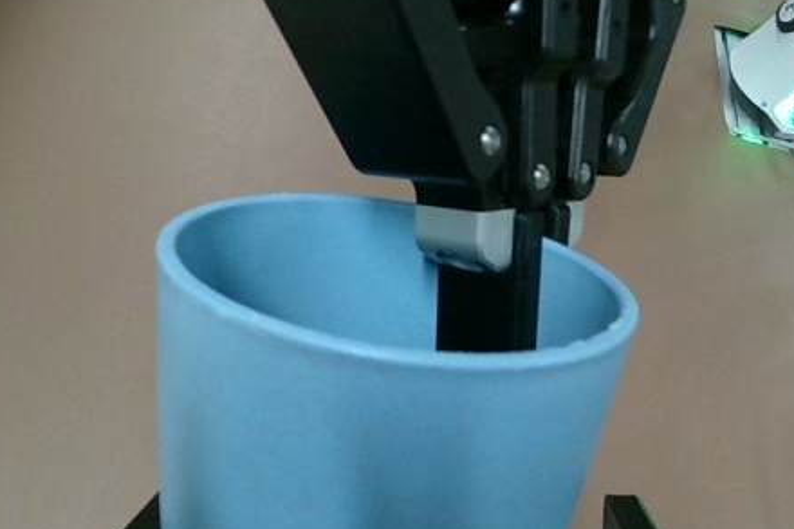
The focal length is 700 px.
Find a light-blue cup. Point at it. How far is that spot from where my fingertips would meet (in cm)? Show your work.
Where the fingertips would meet: pixel (403, 507), depth ≈ 16.4 cm
Light-blue cup: pixel (372, 488), depth ≈ 10.7 cm
Forward = object depth - fingertip depth = 10.7 - 16.4 = -5.7 cm
Right of the fingertips ≈ -0.1 cm
Down from the fingertips ≈ -2.4 cm
Total distance = √(forward² + right² + down²) = √((-5.7)² + (-0.1)² + (-2.4)²) = 6.2 cm
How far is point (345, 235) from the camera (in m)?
0.16
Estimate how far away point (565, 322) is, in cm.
15.6
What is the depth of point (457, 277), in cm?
15.9
